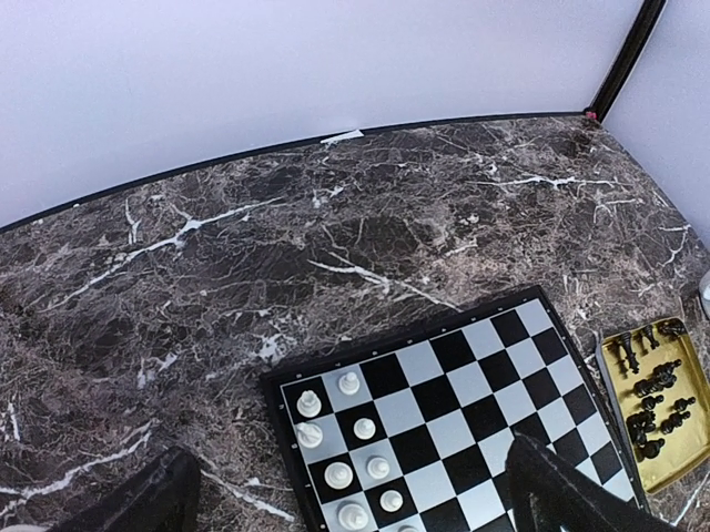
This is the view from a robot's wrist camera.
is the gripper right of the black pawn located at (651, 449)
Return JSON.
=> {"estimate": false}
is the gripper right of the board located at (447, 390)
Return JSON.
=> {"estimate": false}
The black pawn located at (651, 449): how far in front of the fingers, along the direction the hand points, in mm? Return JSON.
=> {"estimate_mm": 103}
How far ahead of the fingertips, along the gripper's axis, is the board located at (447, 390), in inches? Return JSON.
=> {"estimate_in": 6.3}
